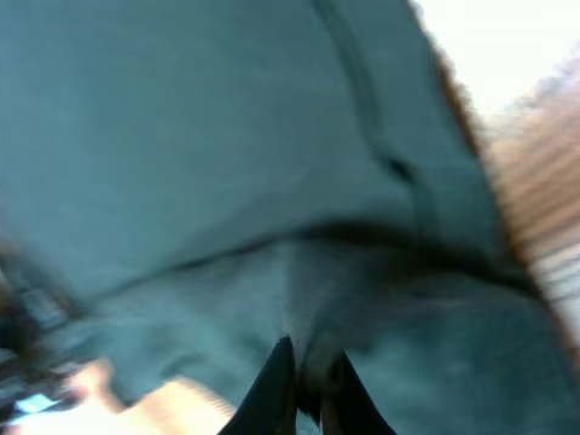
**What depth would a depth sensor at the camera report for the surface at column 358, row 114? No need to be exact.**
approximately 9 cm

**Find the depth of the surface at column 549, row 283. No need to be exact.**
approximately 8 cm

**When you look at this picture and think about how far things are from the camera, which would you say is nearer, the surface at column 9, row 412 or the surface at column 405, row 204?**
the surface at column 405, row 204

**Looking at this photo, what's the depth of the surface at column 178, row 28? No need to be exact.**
approximately 11 cm

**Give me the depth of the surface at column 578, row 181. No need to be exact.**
approximately 7 cm

